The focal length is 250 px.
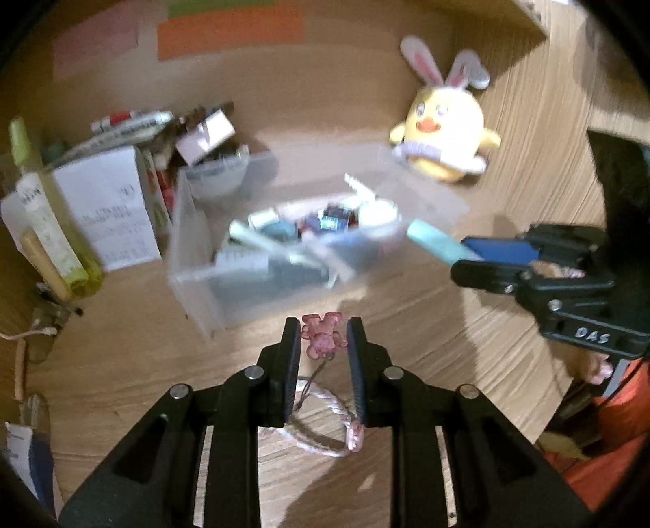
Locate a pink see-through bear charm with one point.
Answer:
(323, 337)

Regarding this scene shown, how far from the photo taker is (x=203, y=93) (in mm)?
261

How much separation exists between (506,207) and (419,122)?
0.230m

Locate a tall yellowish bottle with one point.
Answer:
(53, 227)

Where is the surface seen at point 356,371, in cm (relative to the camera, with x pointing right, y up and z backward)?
(1.2, -4.1, -8.7)

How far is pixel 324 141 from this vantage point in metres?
0.404

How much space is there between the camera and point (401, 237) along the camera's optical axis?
0.200 metres

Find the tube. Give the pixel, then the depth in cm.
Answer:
(431, 239), 15.0 cm

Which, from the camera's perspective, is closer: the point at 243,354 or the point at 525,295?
the point at 525,295

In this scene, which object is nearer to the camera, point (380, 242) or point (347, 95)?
point (380, 242)

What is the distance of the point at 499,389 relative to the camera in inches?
6.24

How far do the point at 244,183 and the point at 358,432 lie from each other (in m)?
0.269

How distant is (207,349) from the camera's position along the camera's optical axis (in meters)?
0.177

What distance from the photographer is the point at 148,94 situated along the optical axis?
0.716 ft

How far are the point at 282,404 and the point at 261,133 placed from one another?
1.258 ft

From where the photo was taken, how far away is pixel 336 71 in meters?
0.316

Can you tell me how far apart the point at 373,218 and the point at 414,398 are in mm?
179

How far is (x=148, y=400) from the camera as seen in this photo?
5.38 inches

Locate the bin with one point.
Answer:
(195, 259)

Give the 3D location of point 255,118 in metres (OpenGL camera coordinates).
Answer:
(-0.106, 0.221, -0.325)

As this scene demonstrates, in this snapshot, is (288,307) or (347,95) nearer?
(288,307)
